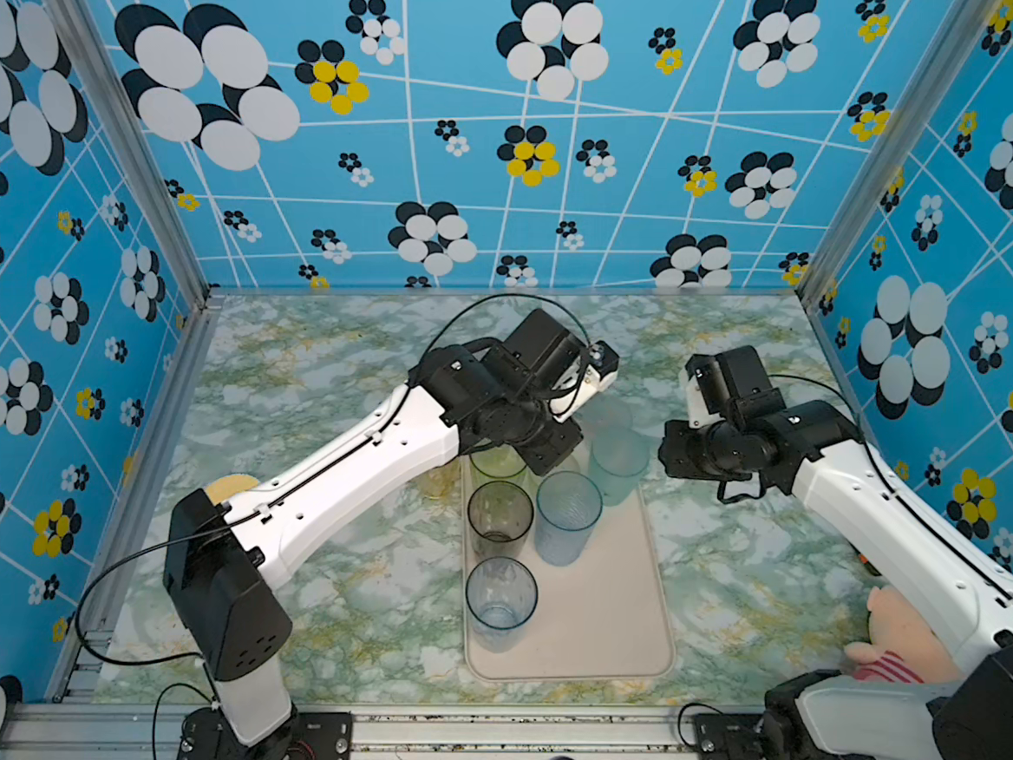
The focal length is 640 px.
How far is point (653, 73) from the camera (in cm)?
94.3
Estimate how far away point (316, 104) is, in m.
0.99
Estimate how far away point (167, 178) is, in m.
1.08
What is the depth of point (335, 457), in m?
0.48
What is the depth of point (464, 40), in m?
0.91
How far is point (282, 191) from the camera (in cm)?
109.5
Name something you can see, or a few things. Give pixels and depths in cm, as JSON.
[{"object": "grey-blue clear cup", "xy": [499, 602], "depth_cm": 84.2}, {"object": "clear colourless cup", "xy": [604, 412], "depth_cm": 97.7}]
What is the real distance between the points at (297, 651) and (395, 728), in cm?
15.8
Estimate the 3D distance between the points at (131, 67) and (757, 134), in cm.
95.4
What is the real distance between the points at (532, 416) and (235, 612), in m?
0.32
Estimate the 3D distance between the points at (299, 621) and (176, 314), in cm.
64.3
